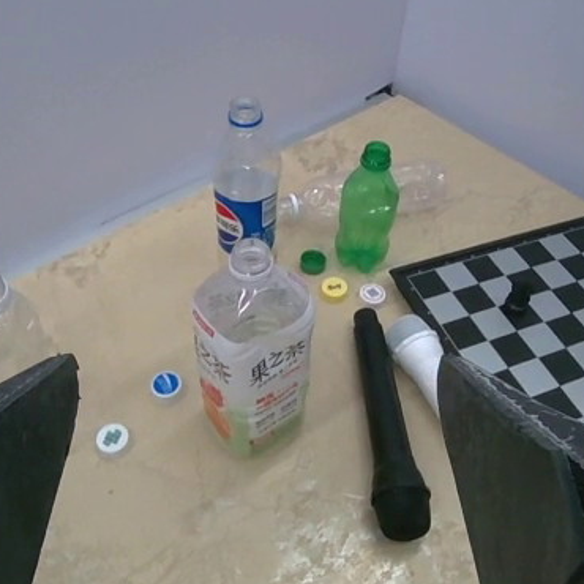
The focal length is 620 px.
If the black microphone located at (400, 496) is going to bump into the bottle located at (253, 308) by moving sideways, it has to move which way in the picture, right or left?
left
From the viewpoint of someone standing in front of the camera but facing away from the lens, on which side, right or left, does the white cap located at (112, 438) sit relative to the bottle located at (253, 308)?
left
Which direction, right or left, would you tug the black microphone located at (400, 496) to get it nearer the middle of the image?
left
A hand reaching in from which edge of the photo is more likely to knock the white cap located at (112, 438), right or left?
left
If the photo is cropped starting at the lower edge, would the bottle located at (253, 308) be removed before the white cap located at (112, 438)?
no
